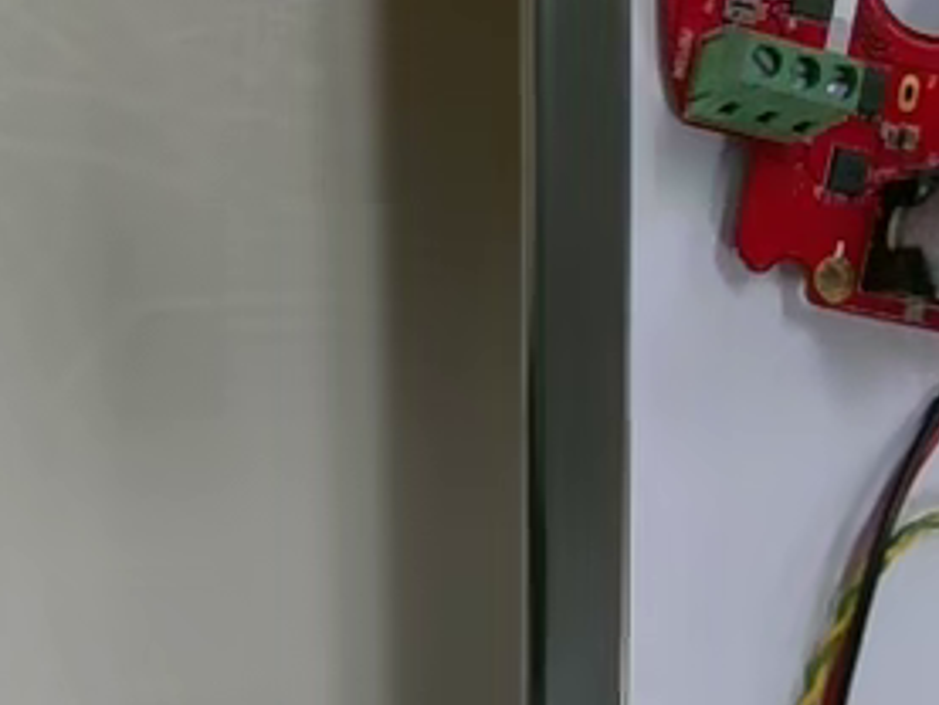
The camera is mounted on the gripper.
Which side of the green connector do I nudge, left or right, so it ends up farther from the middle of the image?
left

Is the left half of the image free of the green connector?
yes

